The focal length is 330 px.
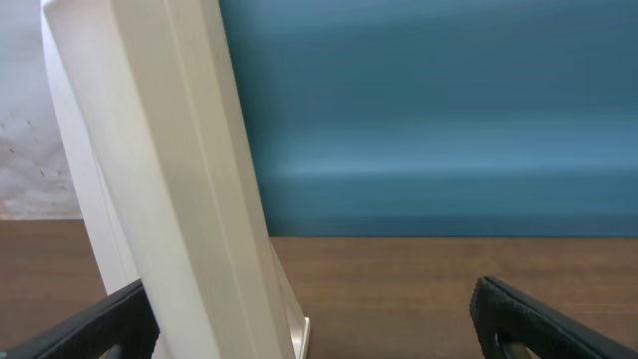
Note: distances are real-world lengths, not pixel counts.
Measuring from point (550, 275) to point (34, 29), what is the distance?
61.8cm

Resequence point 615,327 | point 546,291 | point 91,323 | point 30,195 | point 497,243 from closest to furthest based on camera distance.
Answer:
point 91,323 < point 615,327 < point 546,291 < point 497,243 < point 30,195

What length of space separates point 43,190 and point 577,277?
27.17 inches

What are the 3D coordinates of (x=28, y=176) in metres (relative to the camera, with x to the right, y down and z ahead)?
(-0.423, -0.008, 0.474)

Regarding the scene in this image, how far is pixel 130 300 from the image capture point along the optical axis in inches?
3.16

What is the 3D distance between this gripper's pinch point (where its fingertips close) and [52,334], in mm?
63

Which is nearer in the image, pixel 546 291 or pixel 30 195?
pixel 546 291

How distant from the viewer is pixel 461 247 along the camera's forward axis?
0.368 meters

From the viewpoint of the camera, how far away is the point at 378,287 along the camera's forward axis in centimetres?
33.7

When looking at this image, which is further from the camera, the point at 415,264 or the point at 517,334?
the point at 415,264

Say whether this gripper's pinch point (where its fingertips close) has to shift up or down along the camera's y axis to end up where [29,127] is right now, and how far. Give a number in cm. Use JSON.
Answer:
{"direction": "up", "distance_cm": 10.3}

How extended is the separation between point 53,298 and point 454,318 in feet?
1.460

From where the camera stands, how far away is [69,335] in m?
0.063

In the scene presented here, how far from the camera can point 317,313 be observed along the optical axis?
320 mm

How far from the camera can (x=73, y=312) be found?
1.178 feet

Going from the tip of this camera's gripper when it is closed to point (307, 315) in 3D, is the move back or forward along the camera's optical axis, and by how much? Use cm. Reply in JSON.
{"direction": "forward", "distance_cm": 22.0}

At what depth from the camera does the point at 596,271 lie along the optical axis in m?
0.319

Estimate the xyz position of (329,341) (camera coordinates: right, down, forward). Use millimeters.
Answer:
(11, 145, 294)

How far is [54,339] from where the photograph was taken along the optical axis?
0.201ft

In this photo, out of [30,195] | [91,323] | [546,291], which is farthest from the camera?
[30,195]

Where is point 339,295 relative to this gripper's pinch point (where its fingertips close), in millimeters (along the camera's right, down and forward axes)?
(23, 87, 236)

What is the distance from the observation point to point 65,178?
468 mm

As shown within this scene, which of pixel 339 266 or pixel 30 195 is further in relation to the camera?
pixel 30 195

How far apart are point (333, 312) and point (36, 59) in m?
0.450

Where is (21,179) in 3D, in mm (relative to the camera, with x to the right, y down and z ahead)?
(-437, -2, 479)

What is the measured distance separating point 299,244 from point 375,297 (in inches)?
4.70

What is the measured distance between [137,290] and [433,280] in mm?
310
